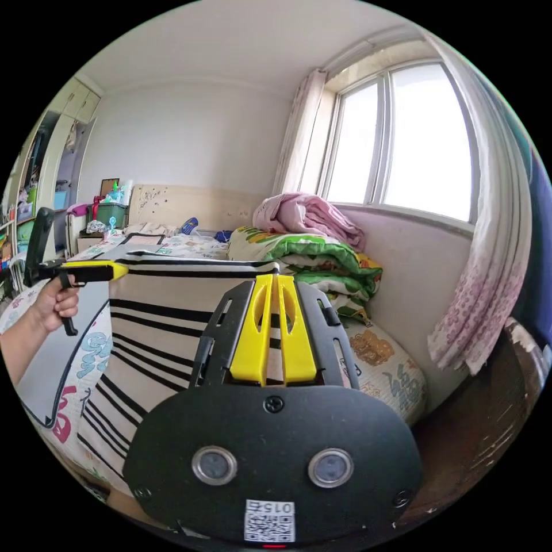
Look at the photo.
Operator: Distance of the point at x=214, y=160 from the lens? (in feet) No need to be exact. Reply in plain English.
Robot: The point at x=214, y=160 sits about 8ft away.
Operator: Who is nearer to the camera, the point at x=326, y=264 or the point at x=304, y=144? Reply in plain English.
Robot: Looks like the point at x=326, y=264.
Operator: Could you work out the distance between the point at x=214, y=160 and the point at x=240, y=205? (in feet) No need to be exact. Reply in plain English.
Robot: Around 4ft, point to point.
